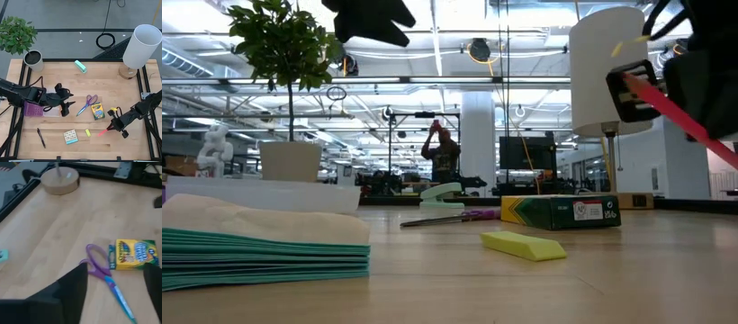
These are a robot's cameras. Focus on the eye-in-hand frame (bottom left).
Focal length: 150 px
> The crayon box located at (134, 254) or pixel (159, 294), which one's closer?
Pixel (159, 294)
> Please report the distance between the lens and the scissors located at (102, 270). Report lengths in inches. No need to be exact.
13 inches
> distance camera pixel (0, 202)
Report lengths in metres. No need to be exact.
2.06 metres
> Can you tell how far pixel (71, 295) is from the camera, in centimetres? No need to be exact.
7 centimetres
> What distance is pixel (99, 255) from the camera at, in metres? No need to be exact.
0.37 metres
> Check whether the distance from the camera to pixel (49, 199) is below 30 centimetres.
No
